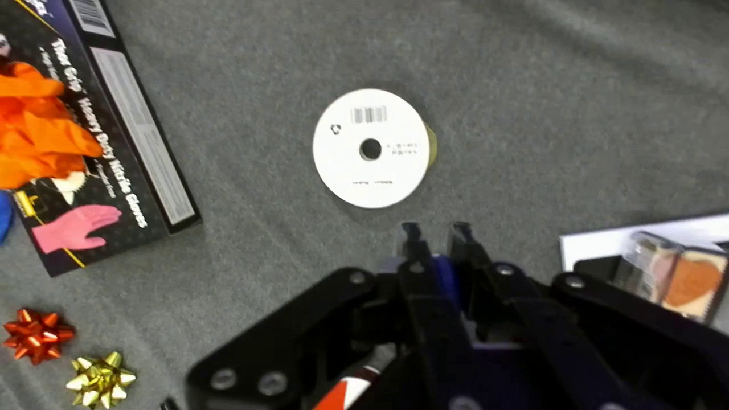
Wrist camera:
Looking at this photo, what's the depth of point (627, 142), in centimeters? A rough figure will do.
Approximately 35 centimeters
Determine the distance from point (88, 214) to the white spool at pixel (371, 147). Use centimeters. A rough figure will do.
Approximately 25 centimeters
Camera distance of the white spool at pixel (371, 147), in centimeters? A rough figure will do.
Approximately 36 centimeters
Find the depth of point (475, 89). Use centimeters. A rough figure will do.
Approximately 35 centimeters
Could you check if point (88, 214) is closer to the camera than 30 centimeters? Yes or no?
No
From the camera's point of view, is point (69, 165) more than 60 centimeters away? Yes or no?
No
